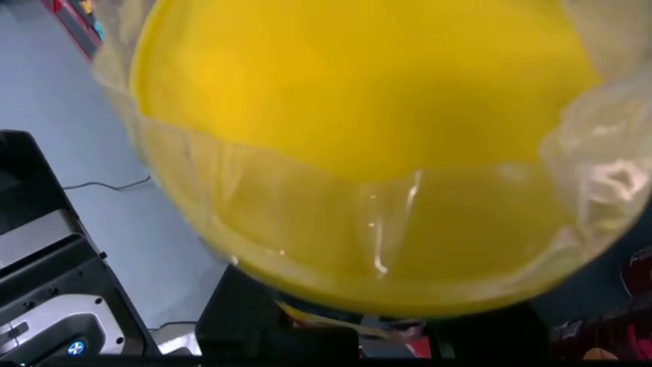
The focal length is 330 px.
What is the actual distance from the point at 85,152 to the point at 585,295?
186.3cm

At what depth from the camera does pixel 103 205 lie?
1450 millimetres

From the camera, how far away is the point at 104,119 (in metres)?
1.637

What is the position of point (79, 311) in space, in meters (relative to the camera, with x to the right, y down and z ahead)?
(-0.297, 0.154, 0.405)

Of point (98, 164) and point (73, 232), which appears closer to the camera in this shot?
point (73, 232)

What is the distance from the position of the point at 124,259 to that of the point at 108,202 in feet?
0.954

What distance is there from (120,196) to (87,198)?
149 millimetres

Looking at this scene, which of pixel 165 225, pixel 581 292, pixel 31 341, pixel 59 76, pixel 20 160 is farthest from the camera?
pixel 59 76

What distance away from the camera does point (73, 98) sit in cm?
171.0

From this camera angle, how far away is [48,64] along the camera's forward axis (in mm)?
1823

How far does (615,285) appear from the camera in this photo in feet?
0.910

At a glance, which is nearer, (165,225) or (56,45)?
(165,225)

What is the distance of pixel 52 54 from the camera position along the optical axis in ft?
6.106

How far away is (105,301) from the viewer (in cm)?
42.3

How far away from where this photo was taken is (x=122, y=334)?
39.7 cm

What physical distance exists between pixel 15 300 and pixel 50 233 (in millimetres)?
84

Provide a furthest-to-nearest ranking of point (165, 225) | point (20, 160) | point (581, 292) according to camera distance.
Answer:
1. point (165, 225)
2. point (20, 160)
3. point (581, 292)

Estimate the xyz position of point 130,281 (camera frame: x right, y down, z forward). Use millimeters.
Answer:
(-746, 373, 1283)

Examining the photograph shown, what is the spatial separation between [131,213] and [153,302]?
1.338 ft

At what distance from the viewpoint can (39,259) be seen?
0.432 m

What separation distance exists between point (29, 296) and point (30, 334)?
0.177 ft

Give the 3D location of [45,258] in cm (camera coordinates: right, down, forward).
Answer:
(-36.3, 9.6, 43.5)

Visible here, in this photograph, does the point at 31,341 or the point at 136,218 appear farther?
the point at 136,218
